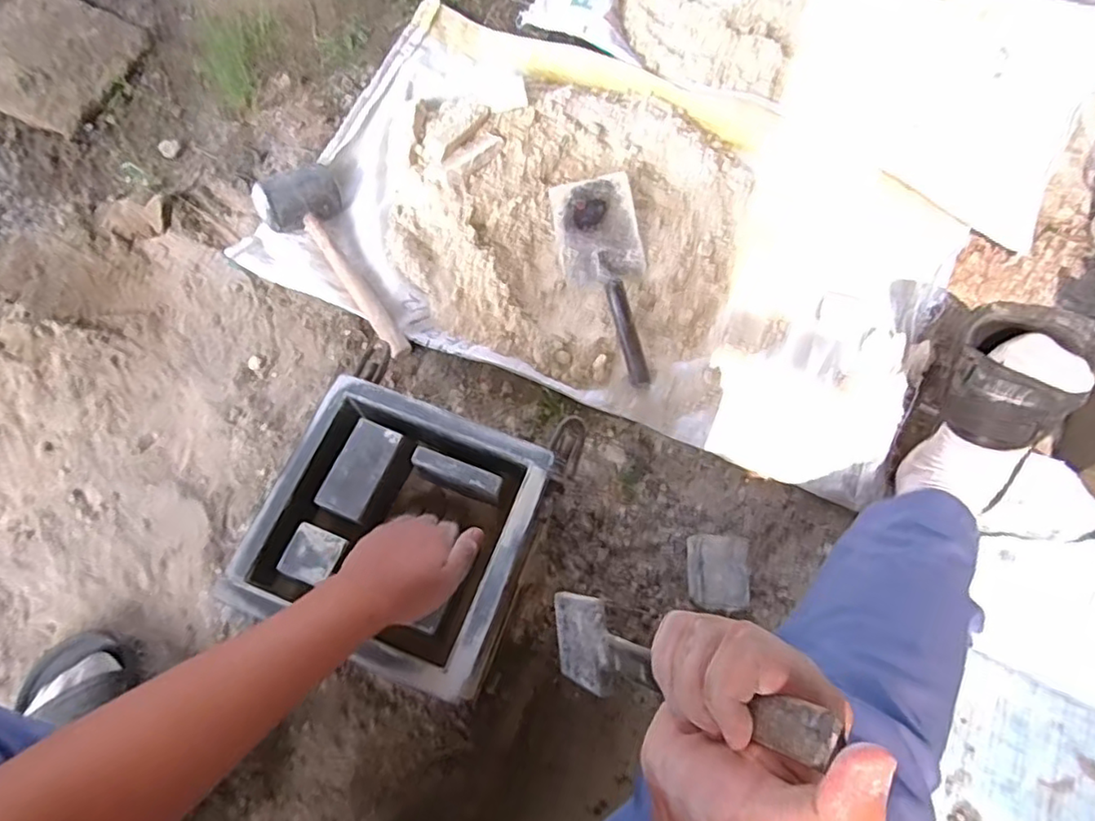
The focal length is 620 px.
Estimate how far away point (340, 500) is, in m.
0.565
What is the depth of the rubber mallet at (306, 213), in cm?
78.0
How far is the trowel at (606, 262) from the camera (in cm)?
79.2
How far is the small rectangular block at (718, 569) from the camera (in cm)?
68.6
